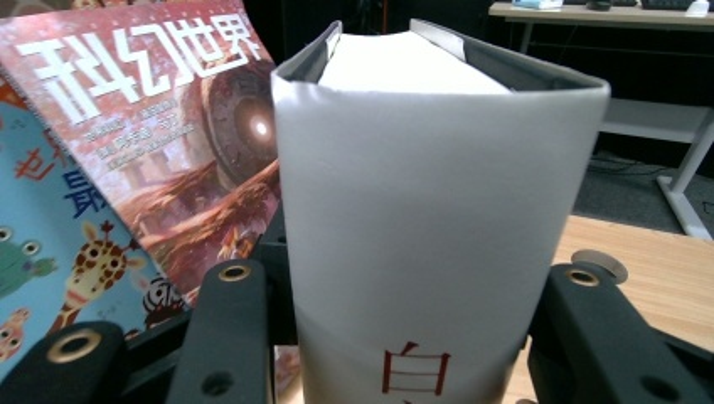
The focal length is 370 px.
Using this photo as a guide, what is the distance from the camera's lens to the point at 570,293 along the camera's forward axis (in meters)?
0.068

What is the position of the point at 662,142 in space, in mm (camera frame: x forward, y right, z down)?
(1697, 1432, -278)

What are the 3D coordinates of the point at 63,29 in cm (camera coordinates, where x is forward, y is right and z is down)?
(18.9, -15.3, -9.0)

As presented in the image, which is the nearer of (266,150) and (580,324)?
(580,324)

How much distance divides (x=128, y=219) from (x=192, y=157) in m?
0.055

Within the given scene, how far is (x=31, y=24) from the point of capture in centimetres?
17.9

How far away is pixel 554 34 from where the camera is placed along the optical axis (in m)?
1.513

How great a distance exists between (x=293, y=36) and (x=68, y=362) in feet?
4.514

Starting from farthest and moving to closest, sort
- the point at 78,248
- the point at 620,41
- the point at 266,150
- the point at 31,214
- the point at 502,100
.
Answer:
the point at 620,41 > the point at 266,150 > the point at 78,248 > the point at 31,214 > the point at 502,100

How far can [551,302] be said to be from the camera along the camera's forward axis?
0.070 m

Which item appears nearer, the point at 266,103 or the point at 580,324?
the point at 580,324

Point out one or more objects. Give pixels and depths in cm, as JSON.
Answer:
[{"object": "cartoon-animal cover", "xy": [51, 244], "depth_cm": 20.0}, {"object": "red magazine", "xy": [167, 127], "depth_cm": 22.1}]

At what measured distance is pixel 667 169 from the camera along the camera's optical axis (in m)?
1.746

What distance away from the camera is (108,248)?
9.00 inches

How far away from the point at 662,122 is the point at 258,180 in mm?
1850

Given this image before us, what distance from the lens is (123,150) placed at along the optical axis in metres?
0.199

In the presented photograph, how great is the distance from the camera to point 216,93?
0.256 m

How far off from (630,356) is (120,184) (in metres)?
0.221
